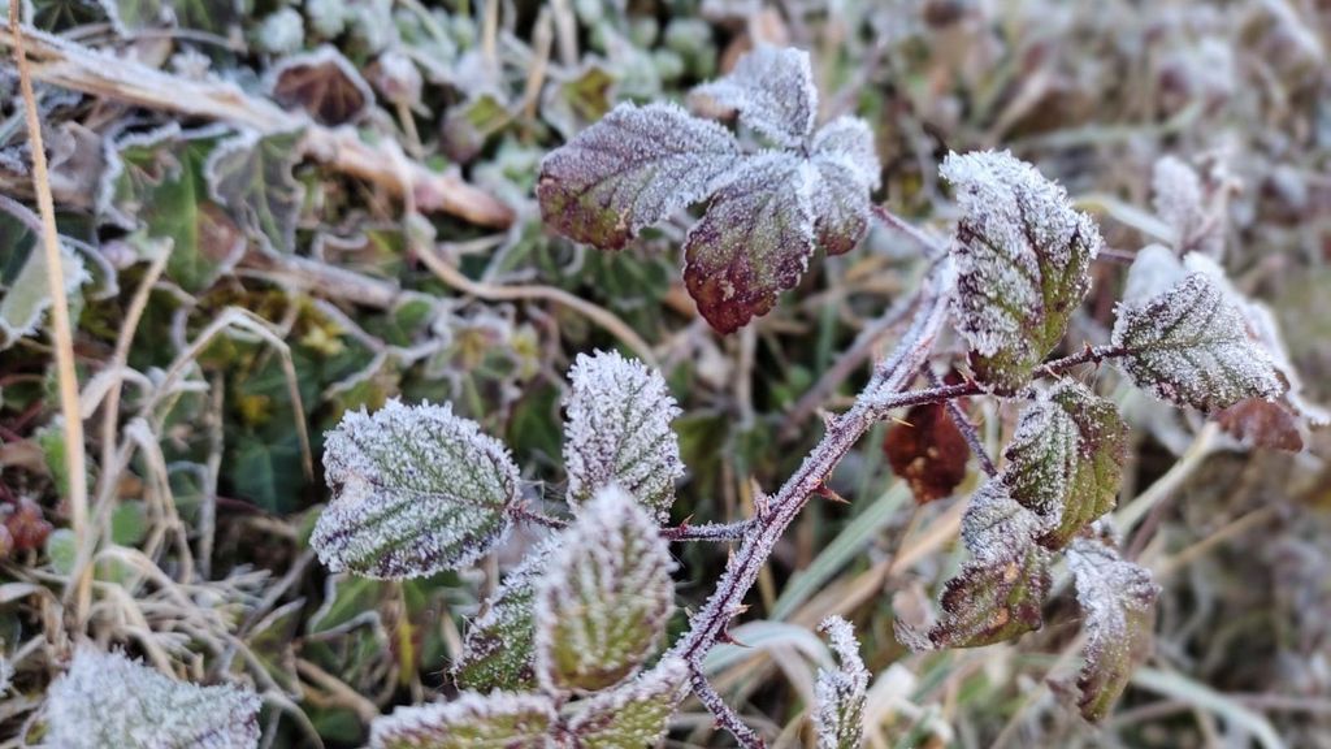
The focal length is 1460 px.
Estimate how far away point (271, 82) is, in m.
0.34
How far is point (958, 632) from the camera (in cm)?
27.6
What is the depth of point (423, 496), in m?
0.28
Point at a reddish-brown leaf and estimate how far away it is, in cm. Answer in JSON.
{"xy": [928, 451], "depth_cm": 32.0}
